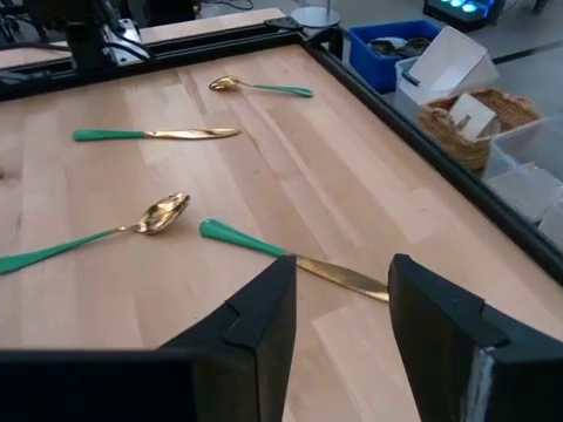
In this picture, how far from the camera is point [248, 229]? Roughly is fine. Say it as you would aloud.
Forty-two centimetres
In this picture, how far from the camera is point [556, 79]? Roughly is fine. Say it as you would aloud.
Two hundred forty-five centimetres
In this picture, how far from the camera is the knife located at [327, 273]? Roughly is fine. Say it as you would aloud.
Thirty-eight centimetres
In this picture, how far from the camera is point [164, 252]? Roughly is fine. Say it as you would aloud.
Forty-one centimetres
In this picture, how far from the camera is point [352, 220]? Roughly is fine. Say it as you would aloud.
Forty-three centimetres
